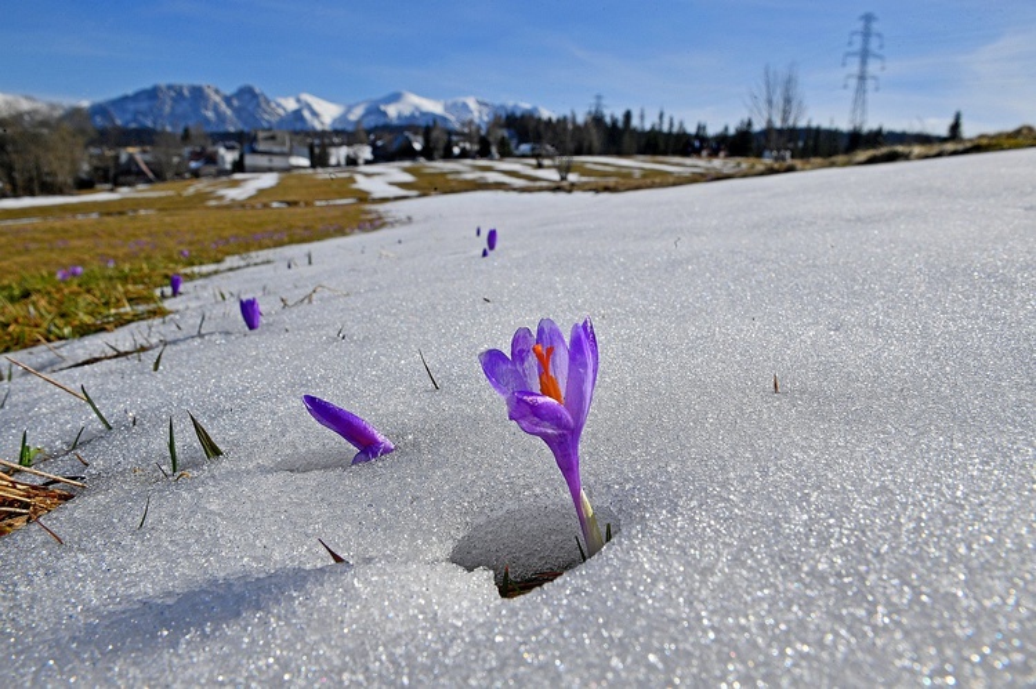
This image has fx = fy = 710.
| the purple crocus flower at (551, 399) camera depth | 0.302 meters |
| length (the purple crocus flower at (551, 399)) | 0.100 meters |
